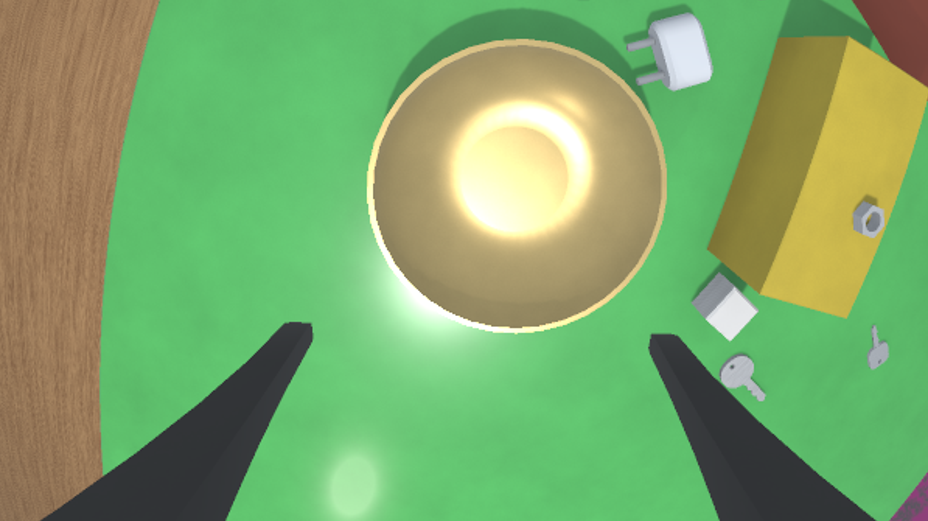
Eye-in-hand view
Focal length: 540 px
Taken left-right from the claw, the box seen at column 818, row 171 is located 163 mm right.
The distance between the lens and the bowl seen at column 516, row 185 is 297 mm.
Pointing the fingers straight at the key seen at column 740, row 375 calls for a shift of 178 mm right and 149 mm down.
